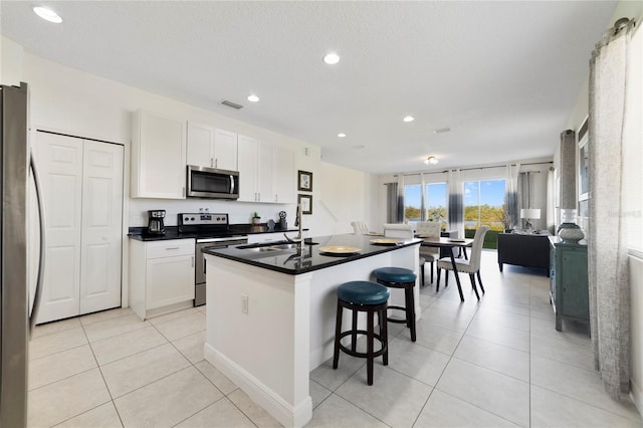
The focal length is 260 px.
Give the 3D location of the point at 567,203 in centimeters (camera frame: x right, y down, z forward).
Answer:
(323, -14, 344)

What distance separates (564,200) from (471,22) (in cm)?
291

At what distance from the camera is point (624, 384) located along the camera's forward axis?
1605 mm

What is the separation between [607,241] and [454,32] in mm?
1822

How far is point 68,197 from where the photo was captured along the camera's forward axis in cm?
270

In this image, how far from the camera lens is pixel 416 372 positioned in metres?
1.88

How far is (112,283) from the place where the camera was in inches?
117

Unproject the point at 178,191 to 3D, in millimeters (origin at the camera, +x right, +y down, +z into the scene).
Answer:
(-1804, -285, 3297)

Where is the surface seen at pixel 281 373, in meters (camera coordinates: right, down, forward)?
(-0.22, 0.89, 1.47)

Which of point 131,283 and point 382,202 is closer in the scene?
point 131,283

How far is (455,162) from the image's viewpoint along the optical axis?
7082 mm

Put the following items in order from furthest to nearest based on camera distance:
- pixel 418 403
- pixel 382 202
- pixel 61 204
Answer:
pixel 382 202 > pixel 61 204 > pixel 418 403

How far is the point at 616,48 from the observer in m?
1.61

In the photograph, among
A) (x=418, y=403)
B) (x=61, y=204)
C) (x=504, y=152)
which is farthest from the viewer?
(x=504, y=152)

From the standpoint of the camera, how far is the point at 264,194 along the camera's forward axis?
14.2 ft

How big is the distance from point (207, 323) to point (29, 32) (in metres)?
2.82

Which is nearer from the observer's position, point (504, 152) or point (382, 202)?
point (504, 152)

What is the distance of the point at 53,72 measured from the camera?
2.64 meters

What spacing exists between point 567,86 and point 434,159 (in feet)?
10.6

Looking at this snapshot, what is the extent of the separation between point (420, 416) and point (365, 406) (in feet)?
1.00

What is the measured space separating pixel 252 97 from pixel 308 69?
991 millimetres

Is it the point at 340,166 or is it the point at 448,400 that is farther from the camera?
the point at 340,166

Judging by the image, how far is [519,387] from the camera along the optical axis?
1715mm
